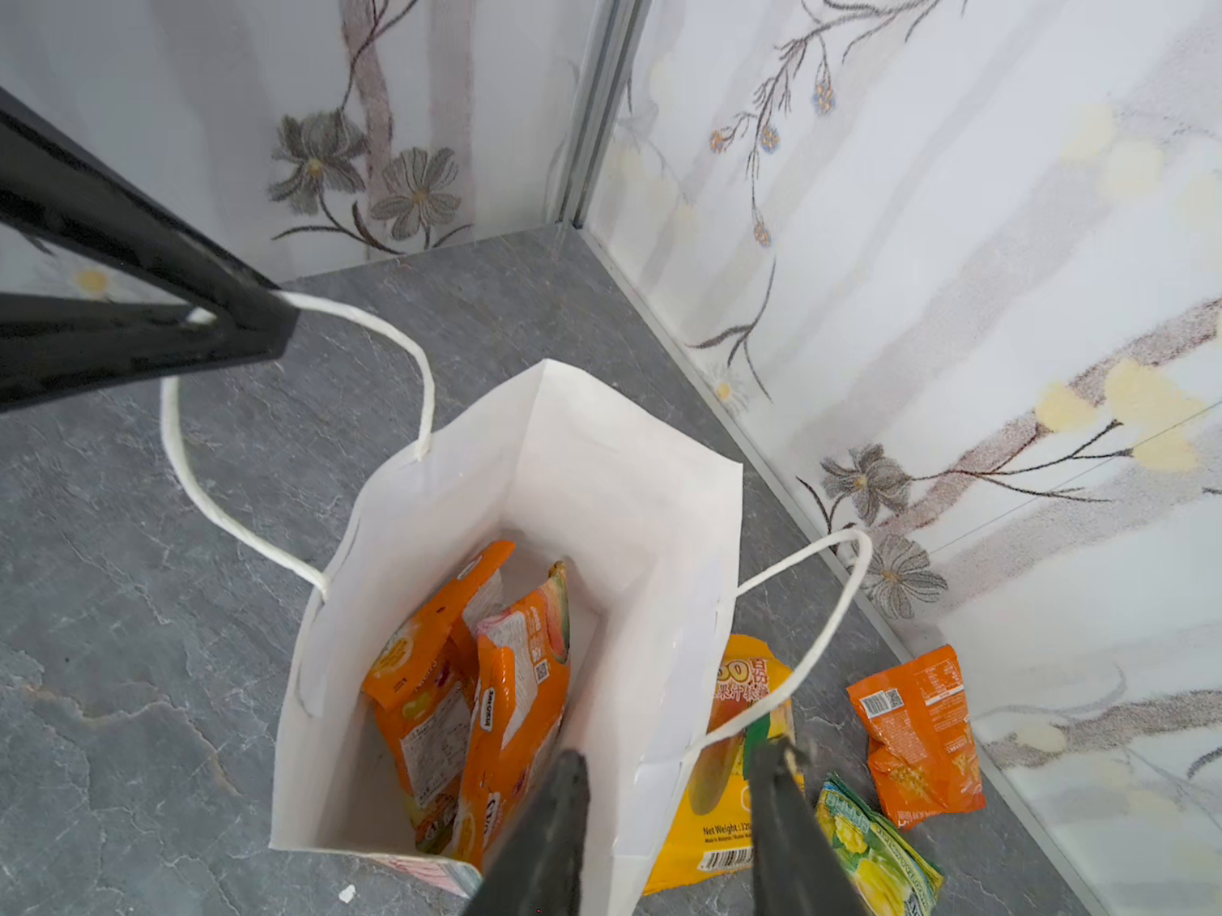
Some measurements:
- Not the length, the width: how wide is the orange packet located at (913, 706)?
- 10.5 centimeters
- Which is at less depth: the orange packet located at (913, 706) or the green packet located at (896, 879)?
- the green packet
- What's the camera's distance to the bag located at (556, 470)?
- 30.6 centimeters
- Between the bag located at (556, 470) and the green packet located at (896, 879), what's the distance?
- 43.9 centimeters
